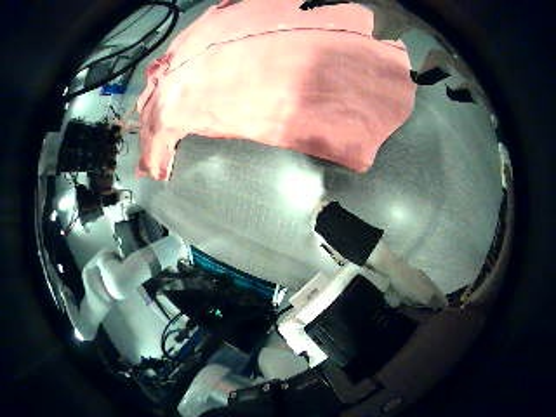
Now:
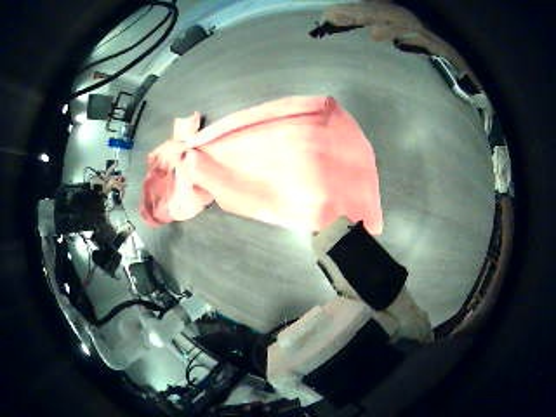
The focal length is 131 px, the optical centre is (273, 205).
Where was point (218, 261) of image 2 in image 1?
[191, 151]
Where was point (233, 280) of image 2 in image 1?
[208, 175]
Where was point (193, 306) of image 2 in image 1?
[165, 248]
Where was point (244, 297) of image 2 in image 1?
[220, 205]
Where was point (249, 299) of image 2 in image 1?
[228, 207]
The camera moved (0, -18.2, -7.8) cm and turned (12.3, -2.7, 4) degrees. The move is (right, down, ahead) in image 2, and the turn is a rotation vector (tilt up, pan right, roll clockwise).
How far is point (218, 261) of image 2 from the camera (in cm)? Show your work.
Same point in image 1: (191, 151)
Lens distortion: too large to triangulate
Depth ≈ 29.8 cm
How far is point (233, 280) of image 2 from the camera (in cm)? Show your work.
Same point in image 1: (208, 175)
Lens distortion: too large to triangulate
Depth ≈ 28.5 cm
